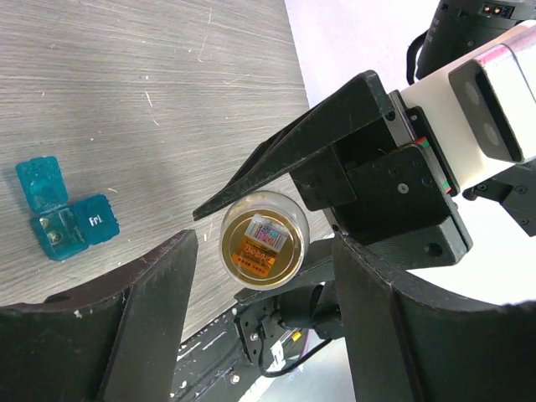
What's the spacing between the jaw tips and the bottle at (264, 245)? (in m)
0.004 meters
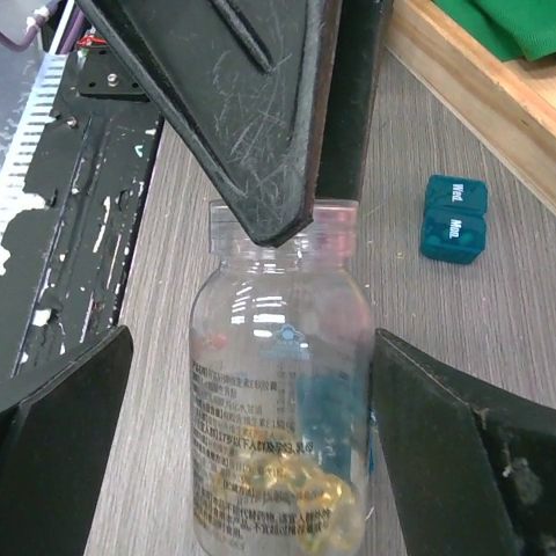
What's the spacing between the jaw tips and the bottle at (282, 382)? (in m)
0.050 meters
